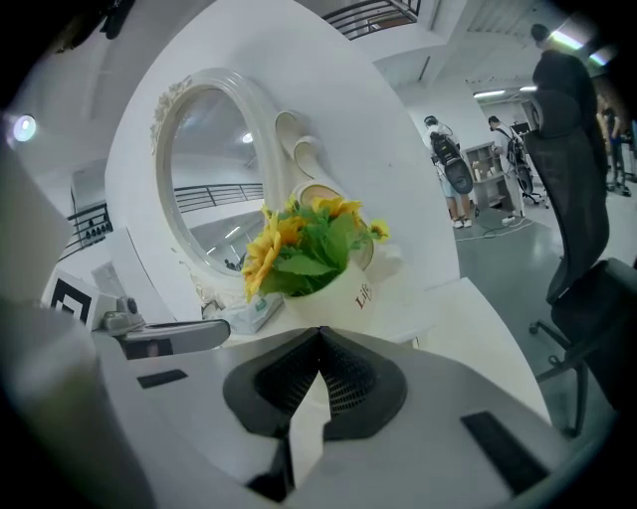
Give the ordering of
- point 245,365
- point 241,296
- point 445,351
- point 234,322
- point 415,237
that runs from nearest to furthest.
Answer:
point 245,365
point 445,351
point 415,237
point 234,322
point 241,296

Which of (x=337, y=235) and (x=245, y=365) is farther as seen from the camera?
(x=337, y=235)

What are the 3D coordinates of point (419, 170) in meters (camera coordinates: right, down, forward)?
(0.171, -0.144, 0.209)

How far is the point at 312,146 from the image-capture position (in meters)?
0.206

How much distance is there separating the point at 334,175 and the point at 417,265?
0.228 metres

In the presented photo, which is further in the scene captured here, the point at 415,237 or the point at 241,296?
the point at 241,296

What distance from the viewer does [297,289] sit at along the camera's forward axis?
169mm

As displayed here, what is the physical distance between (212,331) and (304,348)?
0.115m

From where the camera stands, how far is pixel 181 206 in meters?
3.256

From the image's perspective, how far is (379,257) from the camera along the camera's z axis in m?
0.242

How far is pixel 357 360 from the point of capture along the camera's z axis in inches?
2.52

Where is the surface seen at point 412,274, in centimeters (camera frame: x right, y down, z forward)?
(15.0, 3.2, 21.8)

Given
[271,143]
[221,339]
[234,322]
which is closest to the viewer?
[221,339]

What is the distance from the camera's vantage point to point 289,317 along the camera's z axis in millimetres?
282

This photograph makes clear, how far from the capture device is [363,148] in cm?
21.7

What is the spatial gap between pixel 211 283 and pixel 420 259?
571 mm

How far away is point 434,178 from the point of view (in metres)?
0.206

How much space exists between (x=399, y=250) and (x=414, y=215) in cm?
6.7

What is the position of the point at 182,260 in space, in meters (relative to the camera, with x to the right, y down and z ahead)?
(-0.507, 0.023, 0.446)

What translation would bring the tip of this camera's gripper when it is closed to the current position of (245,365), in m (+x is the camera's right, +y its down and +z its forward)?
(-0.024, -0.006, -0.055)

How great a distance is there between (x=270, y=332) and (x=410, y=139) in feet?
1.405

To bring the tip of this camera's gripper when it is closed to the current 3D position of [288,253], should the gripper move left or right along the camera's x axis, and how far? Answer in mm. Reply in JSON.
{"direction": "left", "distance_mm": 28}

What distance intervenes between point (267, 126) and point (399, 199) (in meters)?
0.256

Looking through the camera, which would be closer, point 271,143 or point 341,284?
point 341,284

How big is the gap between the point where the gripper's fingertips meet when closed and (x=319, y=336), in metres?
0.011

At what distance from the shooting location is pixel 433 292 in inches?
10.15

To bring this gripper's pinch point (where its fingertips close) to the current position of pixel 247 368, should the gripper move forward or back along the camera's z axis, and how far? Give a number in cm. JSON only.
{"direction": "back", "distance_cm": 5.7}
